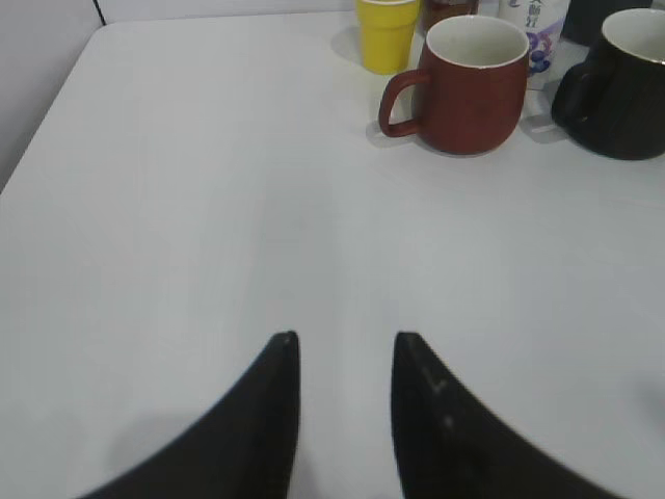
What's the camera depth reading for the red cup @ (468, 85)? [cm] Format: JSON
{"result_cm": 37.4}
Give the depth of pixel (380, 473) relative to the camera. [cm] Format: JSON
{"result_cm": 26.4}
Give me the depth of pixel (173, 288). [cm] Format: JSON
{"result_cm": 34.8}
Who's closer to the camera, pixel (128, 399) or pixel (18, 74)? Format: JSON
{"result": "pixel (128, 399)"}
